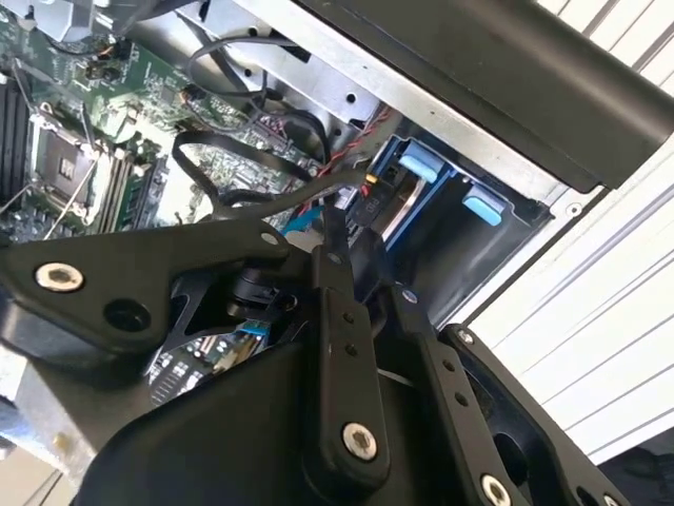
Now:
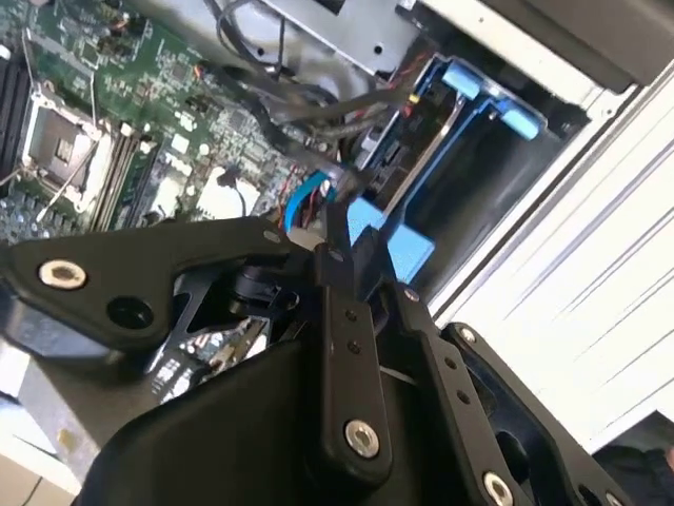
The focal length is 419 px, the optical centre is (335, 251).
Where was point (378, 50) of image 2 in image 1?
[351, 98]
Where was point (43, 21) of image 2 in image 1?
[35, 44]
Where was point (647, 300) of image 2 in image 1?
[653, 331]
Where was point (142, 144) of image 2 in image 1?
[136, 169]
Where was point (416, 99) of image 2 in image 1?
[374, 179]
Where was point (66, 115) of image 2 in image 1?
[65, 136]
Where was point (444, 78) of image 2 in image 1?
[402, 161]
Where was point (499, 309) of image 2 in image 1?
[497, 330]
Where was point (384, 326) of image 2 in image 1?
on the gripper
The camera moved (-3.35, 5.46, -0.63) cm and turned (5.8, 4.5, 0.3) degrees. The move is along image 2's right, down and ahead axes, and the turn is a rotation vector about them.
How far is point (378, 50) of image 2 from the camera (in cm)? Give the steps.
Same point in image 1: (351, 98)
Lens distortion: small
With the camera's turn undone = (351, 98) rotated by (-5.8, -4.5, -0.3) degrees = (317, 145)
Parallax in y = 145 - 50 = 95 px
Pixels from centre = 145 - 251 = -106 px
Depth = (focal length * move down - pixels from centre * move ahead) / parallax = (419 * 5.46 - (-106) * (-0.63)) / 95 = (2287.74 - 66.78) / 95 = 2220.96 / 95 = 23.4 cm
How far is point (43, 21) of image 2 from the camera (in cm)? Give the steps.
Same point in image 1: (35, 44)
Lens distortion: small
With the camera's turn undone = (35, 44) rotated by (-5.8, -4.5, -0.3) degrees = (-4, 85)
Parallax in y = 85 - 21 = 64 px
Pixels from centre = 85 - 251 = -166 px
Depth = (focal length * move down - pixels from centre * move ahead) / parallax = (419 * 5.46 - (-166) * (-0.63)) / 64 = (2287.74 - 104.58) / 64 = 2183.16 / 64 = 34.1 cm
